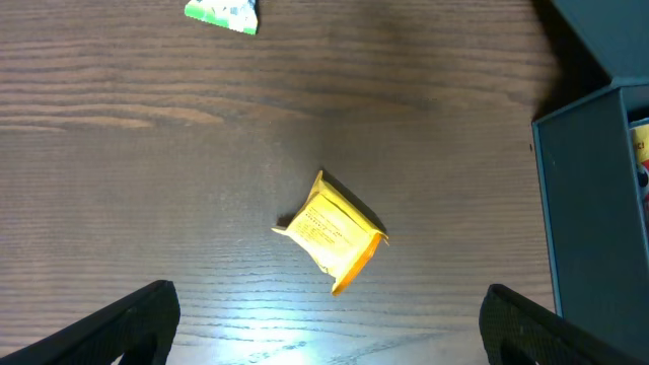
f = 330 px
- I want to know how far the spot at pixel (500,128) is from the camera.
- The distance between the lens and the spot at pixel (500,128) is 27.5 centimetres.
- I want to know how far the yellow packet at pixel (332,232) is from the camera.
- The distance between the lens and the yellow packet at pixel (332,232) is 24.1 centimetres.
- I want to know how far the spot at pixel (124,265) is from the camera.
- The distance between the lens and the spot at pixel (124,265) is 26.7 centimetres.
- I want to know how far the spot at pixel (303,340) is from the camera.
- The distance between the lens and the spot at pixel (303,340) is 26.1 centimetres.
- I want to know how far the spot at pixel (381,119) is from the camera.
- The distance between the lens and the spot at pixel (381,119) is 27.6 centimetres.
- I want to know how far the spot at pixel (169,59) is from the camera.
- The distance between the lens and the spot at pixel (169,59) is 28.1 centimetres.
